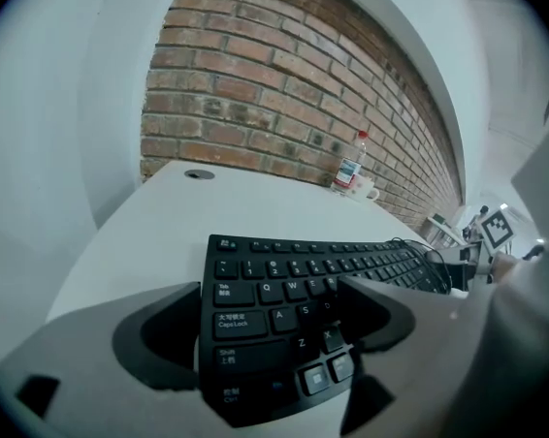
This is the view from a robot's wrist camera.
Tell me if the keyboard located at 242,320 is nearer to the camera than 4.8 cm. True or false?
false
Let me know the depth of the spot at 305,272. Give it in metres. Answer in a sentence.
The range from the camera to the spot at 305,272 is 0.12 m.
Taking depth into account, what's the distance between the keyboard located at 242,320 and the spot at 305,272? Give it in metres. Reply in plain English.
Straight-line distance, the keyboard located at 242,320 to the spot at 305,272: 0.06 m.
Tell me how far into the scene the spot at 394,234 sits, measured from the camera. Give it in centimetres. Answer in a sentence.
The z-distance from the camera to the spot at 394,234 is 35 cm.
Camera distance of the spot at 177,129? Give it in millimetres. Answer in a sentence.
The spot at 177,129 sits 288 mm from the camera.
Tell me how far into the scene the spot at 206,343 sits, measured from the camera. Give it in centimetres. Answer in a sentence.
The camera sees the spot at 206,343 at a depth of 7 cm.
